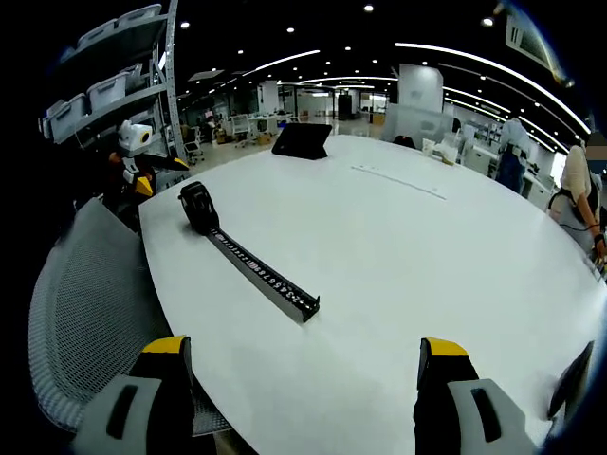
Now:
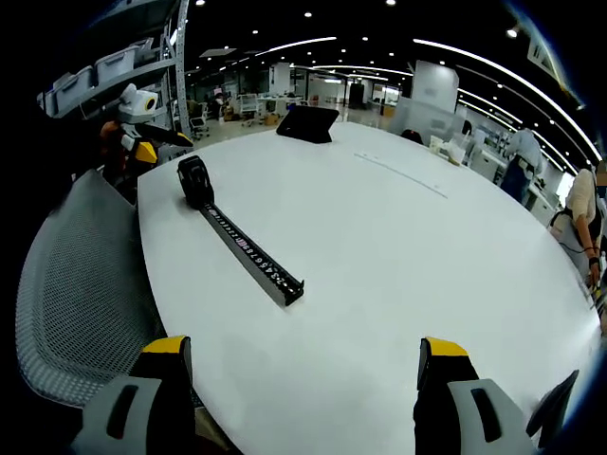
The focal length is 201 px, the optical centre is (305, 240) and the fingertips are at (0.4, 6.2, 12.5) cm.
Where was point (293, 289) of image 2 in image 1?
[310, 306]
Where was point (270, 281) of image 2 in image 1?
[286, 299]
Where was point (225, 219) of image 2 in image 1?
[233, 243]
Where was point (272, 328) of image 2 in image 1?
[290, 344]
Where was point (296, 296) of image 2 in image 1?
[312, 312]
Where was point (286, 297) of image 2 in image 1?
[304, 313]
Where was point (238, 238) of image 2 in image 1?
[248, 261]
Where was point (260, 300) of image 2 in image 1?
[276, 319]
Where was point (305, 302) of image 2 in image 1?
[321, 317]
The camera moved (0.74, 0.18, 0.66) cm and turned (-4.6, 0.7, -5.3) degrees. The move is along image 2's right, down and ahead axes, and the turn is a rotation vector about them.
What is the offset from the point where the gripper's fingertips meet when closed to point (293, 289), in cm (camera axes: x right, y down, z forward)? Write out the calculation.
In image 1: (310, 306)
Lens distortion: small
Without the rotation = (310, 306) rotated by (4.6, -0.7, 5.3) degrees = (302, 289)
Parallax in x = 302 − 293 = 9 px, too small to triangulate
Depth ≈ 19.9 cm
Right of the camera = (x − centre x) × depth / focal length = (293 − 305) × 19.9 / 201 = -1.2 cm
Down from the camera = (y − centre y) × depth / focal length = (289 − 240) × 19.9 / 201 = 4.9 cm
Offset = (right, down, depth) − fingertips = (-1.2, 4.9, 19.9) − (0.4, 6.2, 12.5) = (-1.6, -1.3, 7.4) cm
Between the fingers? no
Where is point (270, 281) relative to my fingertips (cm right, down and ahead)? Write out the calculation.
In image 1: (286, 299)
Lens distortion: small
Without the rotation = (286, 299) rotated by (4.6, -0.7, 5.3) degrees = (279, 280)
Parallax in x = 279 − 270 = 9 px, too small to triangulate
Depth ≈ 20.7 cm
Right of the camera = (x − centre x) × depth / focal length = (270 − 305) × 20.7 / 201 = -3.6 cm
Down from the camera = (y − centre y) × depth / focal length = (281 − 240) × 20.7 / 201 = 4.2 cm
Offset = (right, down, depth) − fingertips = (-3.6, 4.2, 20.7) − (0.4, 6.2, 12.5) = (-4.0, -2.0, 8.2) cm
Between the fingers? no
